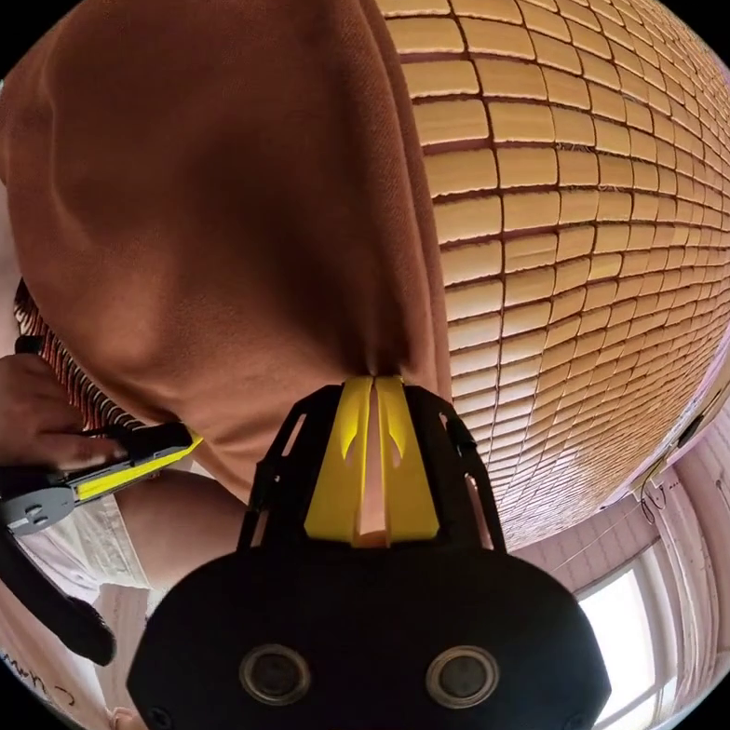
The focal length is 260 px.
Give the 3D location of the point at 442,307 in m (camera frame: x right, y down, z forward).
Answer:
(0.043, -0.032, 0.141)

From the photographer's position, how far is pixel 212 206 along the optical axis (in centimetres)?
9.4

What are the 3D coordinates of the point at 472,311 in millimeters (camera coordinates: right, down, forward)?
(66, -33, 151)

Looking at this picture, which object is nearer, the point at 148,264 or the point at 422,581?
the point at 422,581

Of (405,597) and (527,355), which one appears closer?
(405,597)

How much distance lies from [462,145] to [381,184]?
1.83 inches

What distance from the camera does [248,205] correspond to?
97 mm

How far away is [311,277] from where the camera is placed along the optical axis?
12.2 cm

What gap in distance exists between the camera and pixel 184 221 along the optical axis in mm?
94

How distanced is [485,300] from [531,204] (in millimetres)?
63

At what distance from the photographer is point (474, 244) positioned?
0.12 metres

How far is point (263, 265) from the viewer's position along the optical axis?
0.12 m

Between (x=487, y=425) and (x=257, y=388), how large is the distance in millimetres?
201

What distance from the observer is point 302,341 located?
5.64 inches

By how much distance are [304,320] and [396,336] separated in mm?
51

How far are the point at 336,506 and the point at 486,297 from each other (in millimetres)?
139

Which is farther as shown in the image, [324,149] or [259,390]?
[259,390]

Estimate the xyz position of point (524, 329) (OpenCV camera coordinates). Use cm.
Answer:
(11.2, -2.6, 16.4)

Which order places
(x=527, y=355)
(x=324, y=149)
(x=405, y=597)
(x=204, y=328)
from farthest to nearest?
(x=527, y=355), (x=204, y=328), (x=324, y=149), (x=405, y=597)

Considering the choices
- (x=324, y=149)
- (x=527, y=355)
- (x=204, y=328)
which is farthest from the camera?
(x=527, y=355)

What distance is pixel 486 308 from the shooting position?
0.495 ft

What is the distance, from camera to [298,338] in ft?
0.47

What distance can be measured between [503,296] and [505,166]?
0.08 meters
